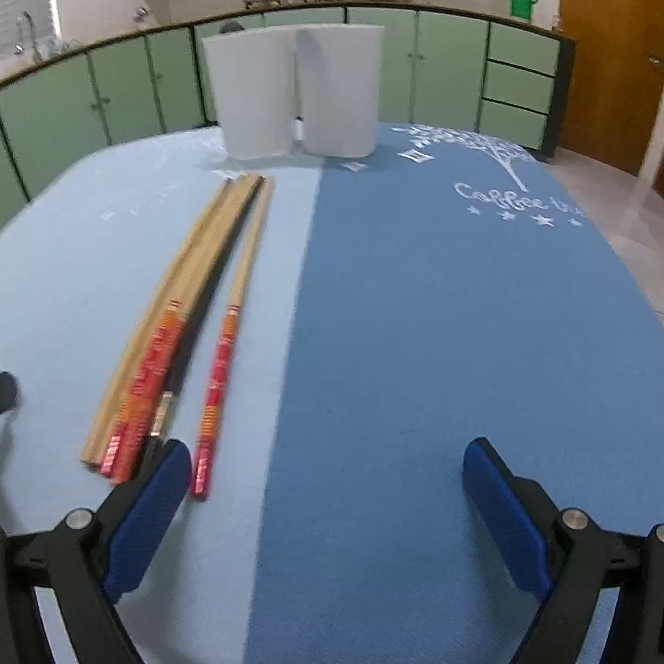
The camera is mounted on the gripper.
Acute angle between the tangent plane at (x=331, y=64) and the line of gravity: 5 deg
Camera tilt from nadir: 42 deg
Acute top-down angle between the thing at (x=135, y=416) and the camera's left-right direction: 85 deg
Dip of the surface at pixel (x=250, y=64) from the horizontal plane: 85 deg
